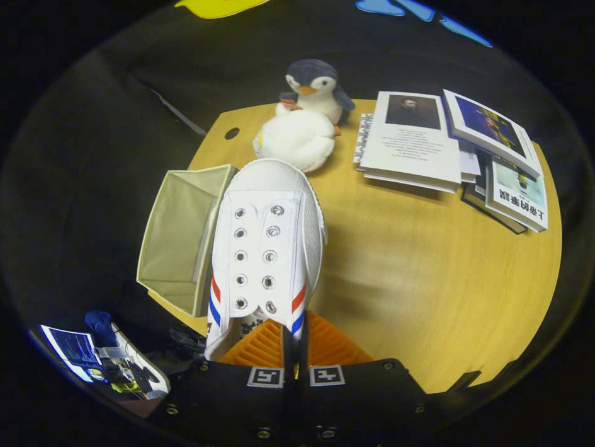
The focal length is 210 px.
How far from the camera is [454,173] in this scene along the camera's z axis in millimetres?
248

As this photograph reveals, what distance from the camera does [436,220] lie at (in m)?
0.330

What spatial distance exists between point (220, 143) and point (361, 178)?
48.6 cm

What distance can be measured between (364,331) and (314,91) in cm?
54.2

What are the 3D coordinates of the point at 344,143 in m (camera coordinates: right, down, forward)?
(0.112, -0.219, 0.450)

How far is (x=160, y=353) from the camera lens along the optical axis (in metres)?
0.983

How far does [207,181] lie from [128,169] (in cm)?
67.0

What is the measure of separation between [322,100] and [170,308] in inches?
29.28

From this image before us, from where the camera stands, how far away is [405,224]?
1.151ft

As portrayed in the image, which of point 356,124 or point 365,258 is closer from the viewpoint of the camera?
point 365,258

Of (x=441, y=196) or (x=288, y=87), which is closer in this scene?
(x=441, y=196)

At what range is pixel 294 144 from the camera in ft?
1.211

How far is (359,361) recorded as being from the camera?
7.3 centimetres

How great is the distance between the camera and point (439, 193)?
13.40 inches

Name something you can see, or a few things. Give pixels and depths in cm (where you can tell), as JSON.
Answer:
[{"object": "bench", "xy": [422, 280], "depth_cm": 31.1}, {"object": "white shoe", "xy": [266, 243]}, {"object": "open storage box", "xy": [180, 238], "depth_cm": 42.1}]

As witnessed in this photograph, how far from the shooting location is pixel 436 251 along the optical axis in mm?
315

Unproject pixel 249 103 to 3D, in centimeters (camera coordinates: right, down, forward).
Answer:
(-18.0, -51.8, 63.9)
